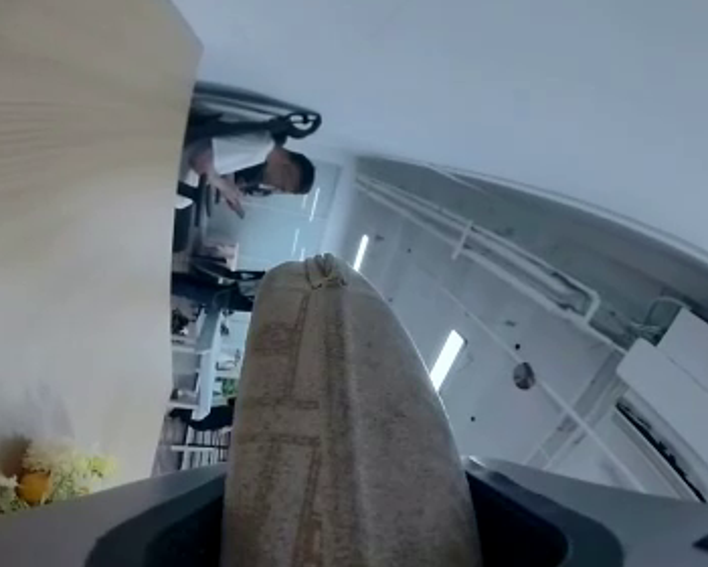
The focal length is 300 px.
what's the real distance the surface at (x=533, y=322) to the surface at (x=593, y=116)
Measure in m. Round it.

2.78 metres.

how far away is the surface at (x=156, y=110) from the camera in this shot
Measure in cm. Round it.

45 centimetres.

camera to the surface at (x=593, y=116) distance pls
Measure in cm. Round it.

38 centimetres.

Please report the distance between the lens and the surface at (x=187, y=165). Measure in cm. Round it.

123 centimetres.

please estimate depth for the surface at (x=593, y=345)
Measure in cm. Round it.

207 centimetres.

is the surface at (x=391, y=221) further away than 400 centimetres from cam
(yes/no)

Yes.

